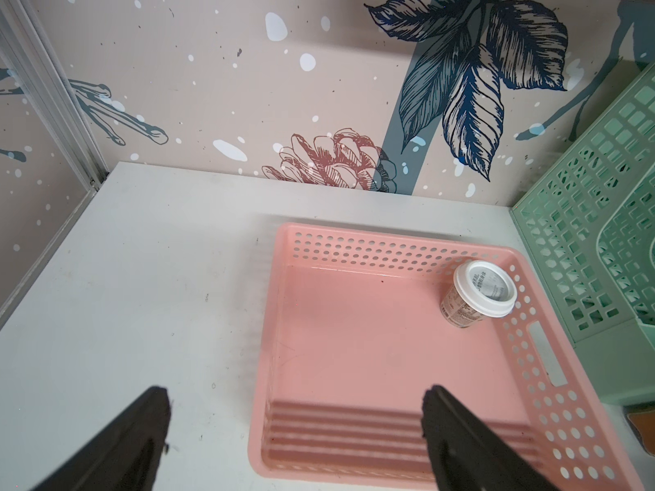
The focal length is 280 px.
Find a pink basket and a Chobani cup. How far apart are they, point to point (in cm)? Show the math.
Pink basket: at (360, 343), depth ≈ 37.0 cm
Chobani cup: at (482, 292), depth ≈ 35.1 cm
Gap in the image plane ≈ 16.6 cm
Depth gap = 37.0 - 35.1 = 1.9 cm
Total distance = √(gap in the image plane² + depth gap²) = √(16.6² + 1.9²) = 16.7 cm
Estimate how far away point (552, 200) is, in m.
0.456
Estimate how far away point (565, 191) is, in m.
0.436
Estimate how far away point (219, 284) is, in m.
0.407
